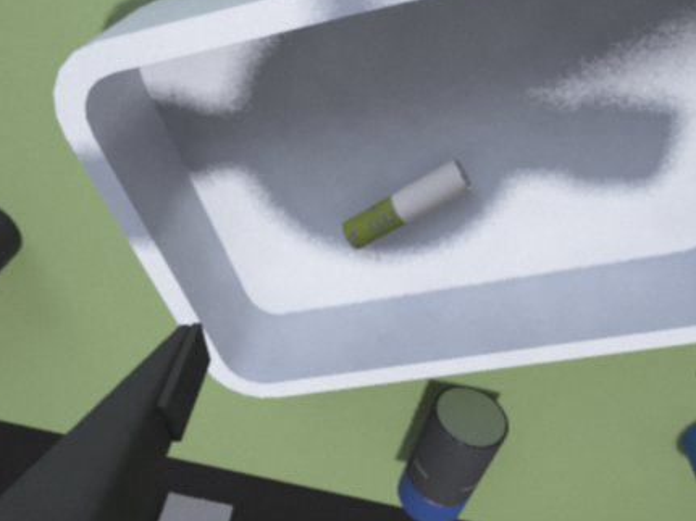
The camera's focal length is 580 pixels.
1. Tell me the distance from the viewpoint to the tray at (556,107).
6.8 inches
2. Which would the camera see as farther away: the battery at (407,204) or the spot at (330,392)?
the spot at (330,392)
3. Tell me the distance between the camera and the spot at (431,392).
10.1 inches
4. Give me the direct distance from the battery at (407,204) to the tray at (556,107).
2.1 inches
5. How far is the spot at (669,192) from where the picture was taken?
7.3 inches
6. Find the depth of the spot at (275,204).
8.0 inches
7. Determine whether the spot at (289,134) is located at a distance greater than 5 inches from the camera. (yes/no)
yes
